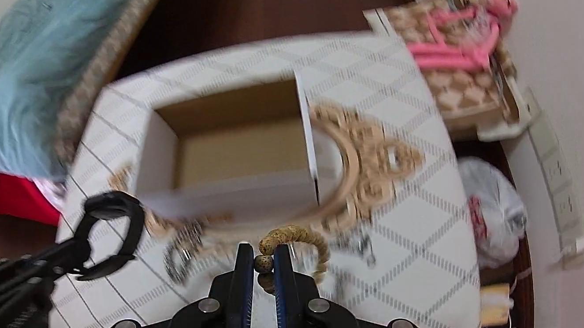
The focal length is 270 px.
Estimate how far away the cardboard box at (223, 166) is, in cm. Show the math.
Real span: about 14.4 cm
Endpoints: (214, 93), (231, 218)
Span in the image = sqrt((231 - 214)^2 + (218 - 93)^2) = 126 px
Depth = focal length * real span / span in the image = 270 * 14.4 / 126 = 30.9 cm
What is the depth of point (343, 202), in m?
0.28
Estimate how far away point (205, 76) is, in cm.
40.4
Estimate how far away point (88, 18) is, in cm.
51.9
